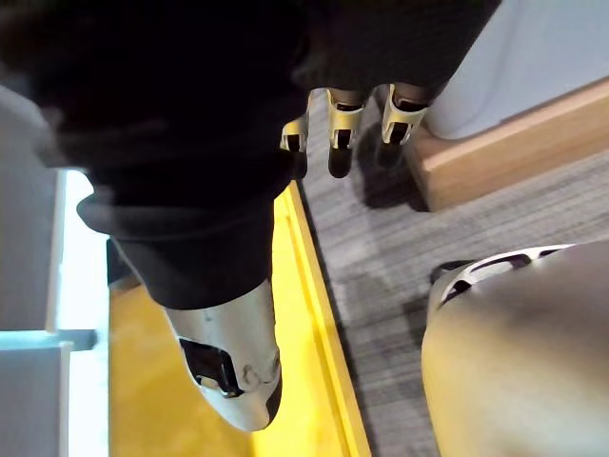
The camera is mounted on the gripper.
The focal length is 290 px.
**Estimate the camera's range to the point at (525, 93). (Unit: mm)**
321 millimetres

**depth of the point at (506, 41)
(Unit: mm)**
232 millimetres

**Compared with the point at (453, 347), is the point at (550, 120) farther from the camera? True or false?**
true

